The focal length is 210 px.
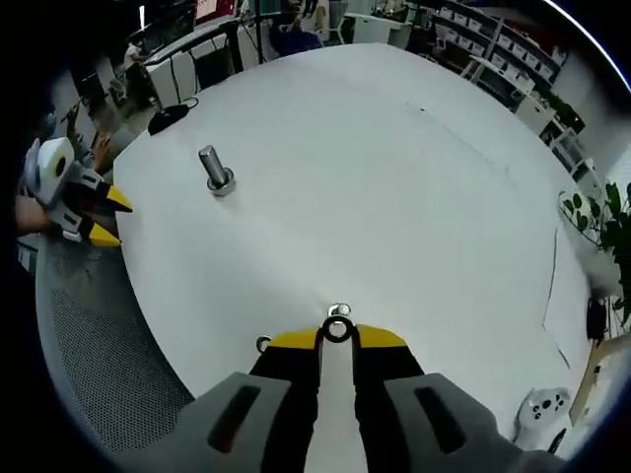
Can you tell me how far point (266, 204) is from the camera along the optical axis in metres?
0.235

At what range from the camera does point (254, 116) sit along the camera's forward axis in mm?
315

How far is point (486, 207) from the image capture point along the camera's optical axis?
251 mm

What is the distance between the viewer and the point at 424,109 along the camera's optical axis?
353mm

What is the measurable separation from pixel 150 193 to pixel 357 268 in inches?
13.15

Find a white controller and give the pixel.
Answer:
(540,409)

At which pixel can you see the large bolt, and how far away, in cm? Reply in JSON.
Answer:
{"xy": [214, 169], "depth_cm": 20.4}

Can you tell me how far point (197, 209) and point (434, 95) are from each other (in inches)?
23.09

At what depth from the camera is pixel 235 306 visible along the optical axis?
0.183 m

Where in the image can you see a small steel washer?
(338, 330)

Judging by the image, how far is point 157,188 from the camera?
24.5cm

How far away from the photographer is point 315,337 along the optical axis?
0.271 feet

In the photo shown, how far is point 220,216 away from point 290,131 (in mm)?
171

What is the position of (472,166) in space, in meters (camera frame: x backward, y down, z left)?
(-0.288, -0.123, -0.257)

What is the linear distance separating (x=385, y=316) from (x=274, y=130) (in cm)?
30.4

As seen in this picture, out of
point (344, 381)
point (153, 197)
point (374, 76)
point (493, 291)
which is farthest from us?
point (374, 76)

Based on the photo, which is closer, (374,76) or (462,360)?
(462,360)

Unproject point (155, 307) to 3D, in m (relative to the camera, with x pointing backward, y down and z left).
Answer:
(-0.172, 0.086, 0.204)

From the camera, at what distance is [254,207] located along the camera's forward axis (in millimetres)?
233

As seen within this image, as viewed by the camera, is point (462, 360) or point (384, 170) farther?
point (384, 170)
